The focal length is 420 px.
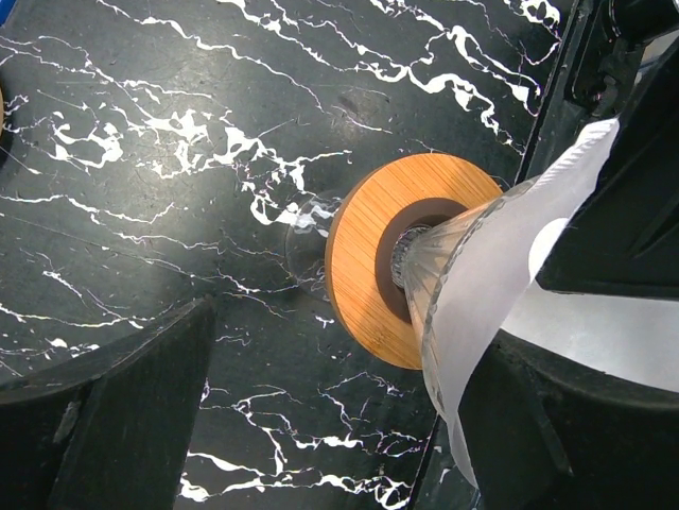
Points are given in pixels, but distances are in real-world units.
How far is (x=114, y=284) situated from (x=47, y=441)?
9.56 inches

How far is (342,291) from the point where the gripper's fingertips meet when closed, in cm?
3.0

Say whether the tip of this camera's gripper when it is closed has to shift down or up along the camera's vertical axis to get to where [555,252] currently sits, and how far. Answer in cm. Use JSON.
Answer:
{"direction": "up", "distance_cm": 2.1}

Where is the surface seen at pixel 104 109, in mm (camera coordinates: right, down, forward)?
(-150, -97, 272)

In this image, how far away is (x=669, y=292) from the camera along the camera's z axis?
0.333 ft

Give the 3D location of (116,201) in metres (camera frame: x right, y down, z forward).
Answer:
(-0.145, -0.038, 0.278)

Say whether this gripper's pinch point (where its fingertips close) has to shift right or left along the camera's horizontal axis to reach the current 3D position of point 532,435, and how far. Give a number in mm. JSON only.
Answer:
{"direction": "right", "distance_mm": 41}

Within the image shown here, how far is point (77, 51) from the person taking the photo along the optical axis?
0.869ft

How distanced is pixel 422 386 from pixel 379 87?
253 mm

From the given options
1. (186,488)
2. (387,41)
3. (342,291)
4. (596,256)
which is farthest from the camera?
(387,41)

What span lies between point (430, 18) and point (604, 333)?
28.9cm

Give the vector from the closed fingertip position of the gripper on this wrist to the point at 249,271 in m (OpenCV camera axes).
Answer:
(-0.059, -0.009, 0.160)

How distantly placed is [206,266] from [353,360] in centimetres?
14.0

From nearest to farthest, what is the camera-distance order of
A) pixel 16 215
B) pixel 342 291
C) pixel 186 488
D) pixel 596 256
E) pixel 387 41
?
pixel 596 256
pixel 342 291
pixel 16 215
pixel 186 488
pixel 387 41

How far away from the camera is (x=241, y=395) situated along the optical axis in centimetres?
31.4

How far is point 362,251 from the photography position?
0.589ft

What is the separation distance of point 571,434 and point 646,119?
84mm

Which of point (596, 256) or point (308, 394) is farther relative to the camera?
point (308, 394)

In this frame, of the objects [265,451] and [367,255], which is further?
[265,451]

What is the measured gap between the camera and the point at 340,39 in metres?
0.317

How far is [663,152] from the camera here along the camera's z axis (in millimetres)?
106

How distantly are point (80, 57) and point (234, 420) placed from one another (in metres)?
0.272

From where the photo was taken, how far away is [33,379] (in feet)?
0.253

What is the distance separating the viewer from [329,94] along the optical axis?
12.52 inches

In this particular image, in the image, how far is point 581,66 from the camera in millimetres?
386

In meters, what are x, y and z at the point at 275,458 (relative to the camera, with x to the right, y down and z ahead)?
(-0.045, 0.158, 0.327)

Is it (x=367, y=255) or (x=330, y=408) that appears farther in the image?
(x=330, y=408)
